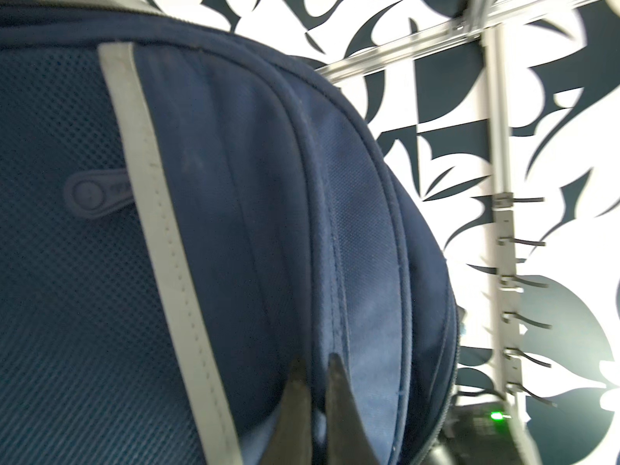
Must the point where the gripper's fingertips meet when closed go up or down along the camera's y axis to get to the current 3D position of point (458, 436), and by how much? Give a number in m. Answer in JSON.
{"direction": "down", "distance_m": 0.131}

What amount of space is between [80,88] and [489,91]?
2.145ft

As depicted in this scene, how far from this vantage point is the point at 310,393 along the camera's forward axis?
7.6 cm

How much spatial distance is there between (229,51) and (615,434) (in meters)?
0.90

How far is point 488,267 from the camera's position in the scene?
22.50 inches

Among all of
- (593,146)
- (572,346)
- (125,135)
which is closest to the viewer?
(125,135)

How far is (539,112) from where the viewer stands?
1.604 ft

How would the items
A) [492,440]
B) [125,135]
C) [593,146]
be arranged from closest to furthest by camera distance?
1. [125,135]
2. [492,440]
3. [593,146]

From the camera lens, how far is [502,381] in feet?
1.97

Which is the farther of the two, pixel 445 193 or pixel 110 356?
pixel 445 193

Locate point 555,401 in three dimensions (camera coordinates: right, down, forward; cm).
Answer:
(52.4, 33.8, 56.2)

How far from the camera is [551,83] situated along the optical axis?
47.4 centimetres

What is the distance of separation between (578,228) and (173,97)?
0.70 m

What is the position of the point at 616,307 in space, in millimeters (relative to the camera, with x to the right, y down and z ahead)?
(586, 135, 494)

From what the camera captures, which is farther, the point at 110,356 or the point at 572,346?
the point at 572,346

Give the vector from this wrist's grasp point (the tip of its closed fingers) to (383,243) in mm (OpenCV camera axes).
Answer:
(33, -43, 21)

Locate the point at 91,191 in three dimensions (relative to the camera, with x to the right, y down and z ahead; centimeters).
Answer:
(-6.0, -1.1, 7.2)

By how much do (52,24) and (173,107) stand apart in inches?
1.48

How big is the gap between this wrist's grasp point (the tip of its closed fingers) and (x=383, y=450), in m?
0.06

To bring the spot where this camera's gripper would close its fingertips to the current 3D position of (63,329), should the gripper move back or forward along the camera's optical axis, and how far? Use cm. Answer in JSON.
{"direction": "back", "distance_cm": 2.3}

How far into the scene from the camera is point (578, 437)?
0.56 metres

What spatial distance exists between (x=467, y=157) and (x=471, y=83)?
143 mm

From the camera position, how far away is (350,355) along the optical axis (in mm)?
102

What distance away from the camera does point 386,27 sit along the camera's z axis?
0.51m

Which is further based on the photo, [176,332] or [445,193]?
[445,193]

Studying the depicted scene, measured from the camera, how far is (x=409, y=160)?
60.2 cm

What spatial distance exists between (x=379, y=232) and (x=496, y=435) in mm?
240
